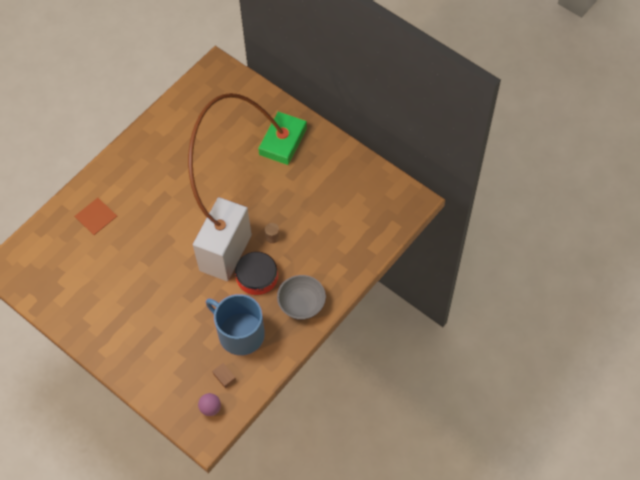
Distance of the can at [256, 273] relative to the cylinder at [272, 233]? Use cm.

About 9 cm

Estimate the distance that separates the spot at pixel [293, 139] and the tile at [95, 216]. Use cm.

About 45 cm

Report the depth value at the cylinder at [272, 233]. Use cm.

About 219 cm

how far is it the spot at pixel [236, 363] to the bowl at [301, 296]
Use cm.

About 19 cm

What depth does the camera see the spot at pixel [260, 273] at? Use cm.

About 215 cm

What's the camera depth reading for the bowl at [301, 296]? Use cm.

About 216 cm

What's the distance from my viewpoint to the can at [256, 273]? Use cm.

About 215 cm

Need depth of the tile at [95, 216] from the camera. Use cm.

About 225 cm

